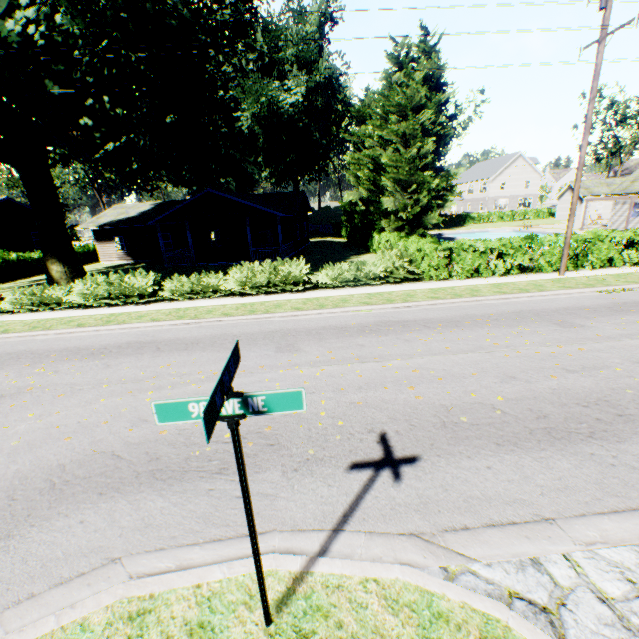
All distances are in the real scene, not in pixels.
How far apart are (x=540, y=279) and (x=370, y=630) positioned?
1542 cm

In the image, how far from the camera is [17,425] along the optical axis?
607 cm

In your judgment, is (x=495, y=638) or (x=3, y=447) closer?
(x=495, y=638)

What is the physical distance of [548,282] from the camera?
1355 centimetres

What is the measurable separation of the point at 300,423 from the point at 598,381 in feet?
19.2

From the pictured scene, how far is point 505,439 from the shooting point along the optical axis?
488 centimetres

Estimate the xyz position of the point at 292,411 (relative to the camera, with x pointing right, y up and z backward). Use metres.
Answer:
(-0.19, -0.62, -2.16)

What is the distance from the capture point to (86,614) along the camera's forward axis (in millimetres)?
2955

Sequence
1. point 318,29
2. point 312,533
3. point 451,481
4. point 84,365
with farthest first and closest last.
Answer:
point 318,29
point 84,365
point 451,481
point 312,533

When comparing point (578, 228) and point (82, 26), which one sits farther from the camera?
point (578, 228)

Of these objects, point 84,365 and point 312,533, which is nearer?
point 312,533

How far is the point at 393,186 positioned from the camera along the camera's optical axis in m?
24.8

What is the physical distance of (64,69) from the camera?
1403cm

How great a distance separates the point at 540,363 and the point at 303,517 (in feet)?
20.3

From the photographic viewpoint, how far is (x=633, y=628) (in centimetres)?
265

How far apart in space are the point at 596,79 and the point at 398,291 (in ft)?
35.1

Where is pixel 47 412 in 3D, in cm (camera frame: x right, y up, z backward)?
(-549, -188, -644)

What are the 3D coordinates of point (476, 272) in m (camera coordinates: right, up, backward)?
(8.21, 2.47, -16.67)

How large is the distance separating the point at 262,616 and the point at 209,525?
1.30 metres

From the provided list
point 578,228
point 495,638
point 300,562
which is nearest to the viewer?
point 495,638

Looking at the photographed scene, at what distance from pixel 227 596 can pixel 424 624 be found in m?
1.80

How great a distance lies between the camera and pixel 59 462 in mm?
5027

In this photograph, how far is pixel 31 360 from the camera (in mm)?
9148
